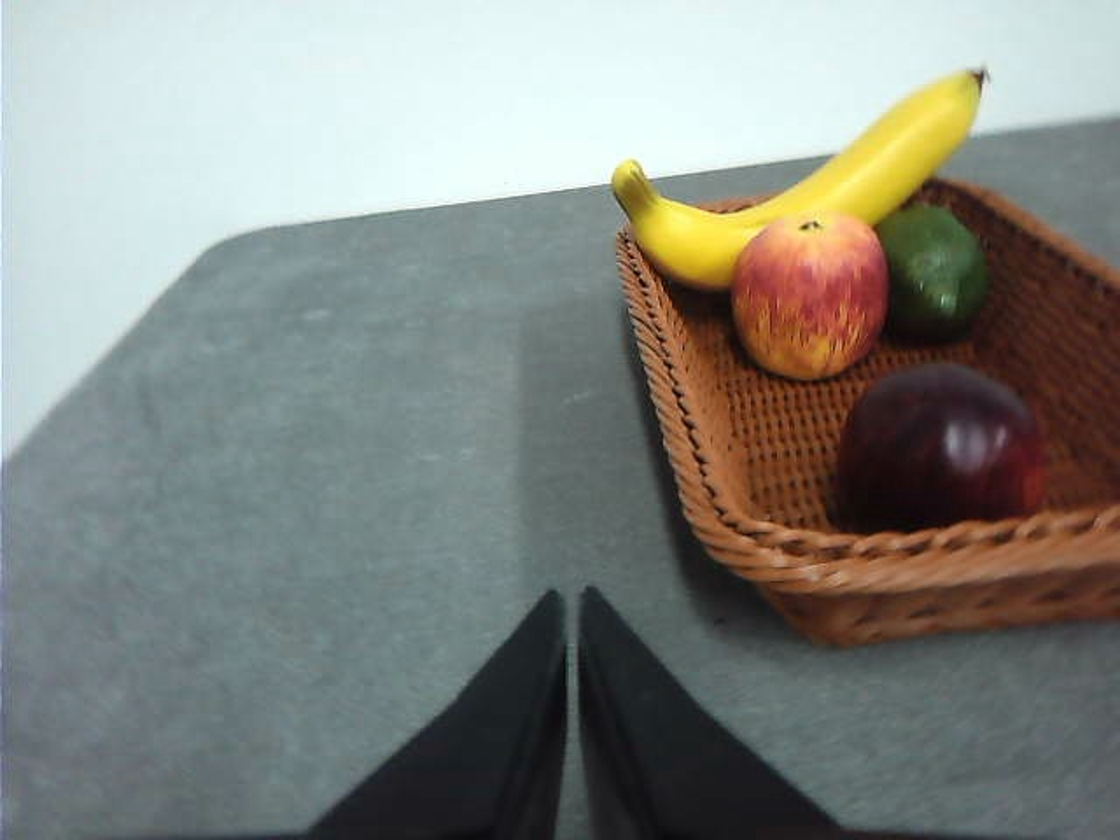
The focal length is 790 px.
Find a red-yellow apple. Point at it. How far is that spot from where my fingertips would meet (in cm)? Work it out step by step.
Where the fingertips would meet: at (579, 611), depth ≈ 12.3 cm
Red-yellow apple: at (809, 294), depth ≈ 34.1 cm
Ahead = object depth - fingertip depth = 34.1 - 12.3 = 21.8 cm
Right of the fingertips ≈ 10.0 cm
Down from the fingertips ≈ -8.4 cm
Total distance = sqrt(ahead^2 + right^2 + down^2) = sqrt(21.8^2 + 10.0^2 + (-8.4)^2) = 25.4 cm
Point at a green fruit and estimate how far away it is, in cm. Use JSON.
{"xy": [931, 266], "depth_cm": 36.4}
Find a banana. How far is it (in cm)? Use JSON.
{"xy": [823, 181], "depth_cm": 40.6}
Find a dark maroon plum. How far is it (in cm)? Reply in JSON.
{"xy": [940, 447], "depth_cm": 24.5}
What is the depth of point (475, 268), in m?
0.571
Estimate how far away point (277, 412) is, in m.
0.424
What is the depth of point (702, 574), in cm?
29.1
